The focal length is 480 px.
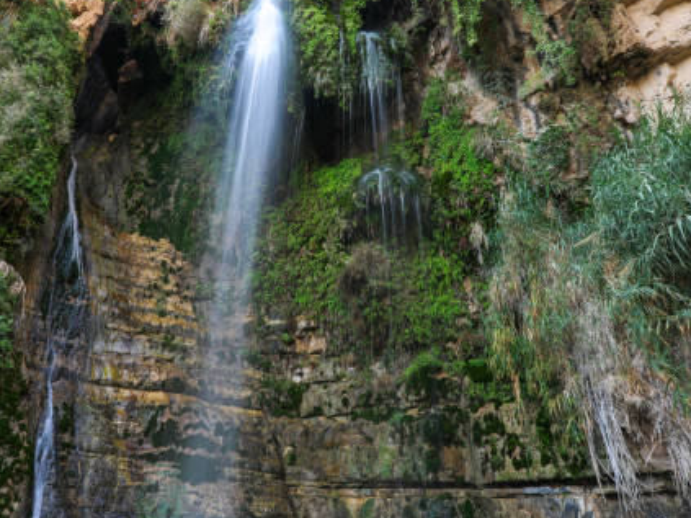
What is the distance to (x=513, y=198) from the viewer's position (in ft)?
23.9

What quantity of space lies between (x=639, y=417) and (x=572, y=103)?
16.0 ft

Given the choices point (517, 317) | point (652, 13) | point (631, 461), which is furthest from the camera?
point (652, 13)

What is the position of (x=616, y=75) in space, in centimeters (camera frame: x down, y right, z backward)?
(-284, 417, -803)

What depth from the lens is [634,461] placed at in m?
5.25

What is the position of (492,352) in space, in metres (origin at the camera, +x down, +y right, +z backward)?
(1.23, 1.90, -6.49)

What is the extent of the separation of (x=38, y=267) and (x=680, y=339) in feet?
26.5

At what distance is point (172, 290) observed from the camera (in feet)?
25.8

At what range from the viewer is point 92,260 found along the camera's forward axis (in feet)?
23.7

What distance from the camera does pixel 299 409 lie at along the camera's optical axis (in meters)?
7.30

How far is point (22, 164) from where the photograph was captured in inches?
231

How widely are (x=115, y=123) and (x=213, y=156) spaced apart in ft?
7.91

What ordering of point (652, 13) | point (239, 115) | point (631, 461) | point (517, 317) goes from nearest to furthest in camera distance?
point (631, 461), point (517, 317), point (652, 13), point (239, 115)

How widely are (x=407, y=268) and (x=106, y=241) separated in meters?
5.05

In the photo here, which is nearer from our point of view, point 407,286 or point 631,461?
point 631,461

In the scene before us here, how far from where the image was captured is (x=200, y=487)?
6.11 metres

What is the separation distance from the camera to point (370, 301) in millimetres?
7728

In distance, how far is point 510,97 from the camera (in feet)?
27.6

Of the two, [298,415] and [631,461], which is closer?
[631,461]

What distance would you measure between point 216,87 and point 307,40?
1979 millimetres

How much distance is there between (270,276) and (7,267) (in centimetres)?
423

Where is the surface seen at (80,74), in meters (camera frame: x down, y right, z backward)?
(-3.05, -4.38, -7.46)
